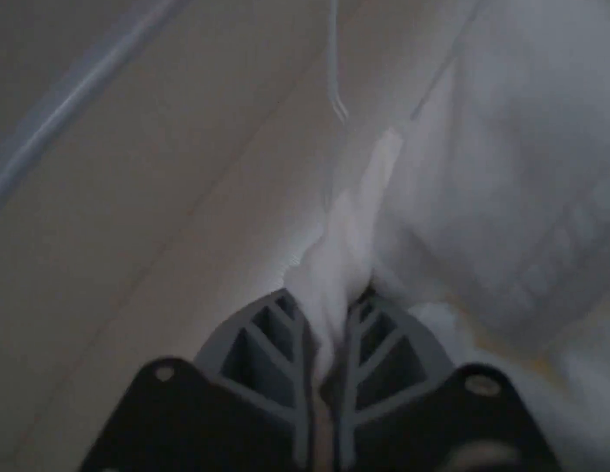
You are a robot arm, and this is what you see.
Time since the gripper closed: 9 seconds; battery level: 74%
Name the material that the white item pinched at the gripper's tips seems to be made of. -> Soft fabric or tissue
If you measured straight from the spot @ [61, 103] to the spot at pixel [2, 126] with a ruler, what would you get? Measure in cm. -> approximately 5.1cm
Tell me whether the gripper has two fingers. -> Yes, the gripper has two fingers.
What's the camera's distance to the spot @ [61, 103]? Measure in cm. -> approximately 23.5cm
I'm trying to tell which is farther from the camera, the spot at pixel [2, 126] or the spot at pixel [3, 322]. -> the spot at pixel [3, 322]
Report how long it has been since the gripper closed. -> It has been 9 seconds since the gripper closed.
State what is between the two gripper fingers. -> A twisted white piece of material
